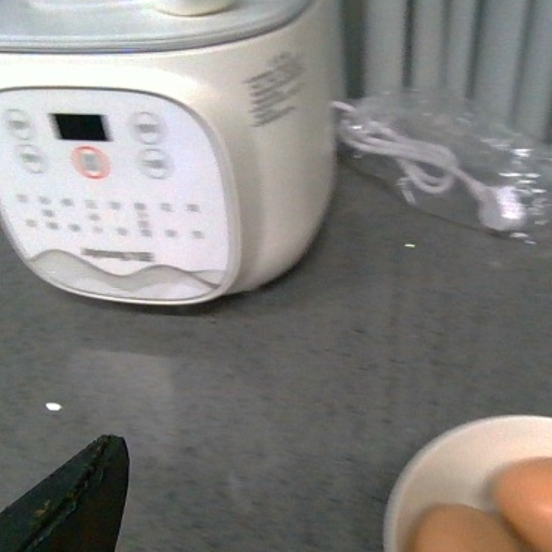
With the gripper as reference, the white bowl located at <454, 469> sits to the right.
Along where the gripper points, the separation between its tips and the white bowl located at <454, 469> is 9.9 cm.
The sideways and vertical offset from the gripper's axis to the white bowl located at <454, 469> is 5.0 cm right and 10.0 cm down.
